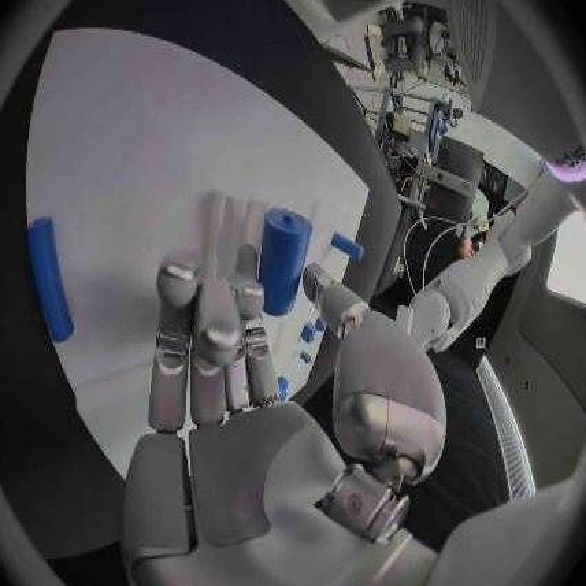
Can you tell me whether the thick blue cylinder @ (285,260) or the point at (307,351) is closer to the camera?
the thick blue cylinder @ (285,260)
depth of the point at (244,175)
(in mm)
~121 mm
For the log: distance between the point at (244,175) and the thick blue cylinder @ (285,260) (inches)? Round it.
~2 in
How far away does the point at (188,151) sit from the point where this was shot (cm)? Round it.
~9 cm
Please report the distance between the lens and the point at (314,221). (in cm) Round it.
~20 cm
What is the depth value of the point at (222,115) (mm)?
~91 mm
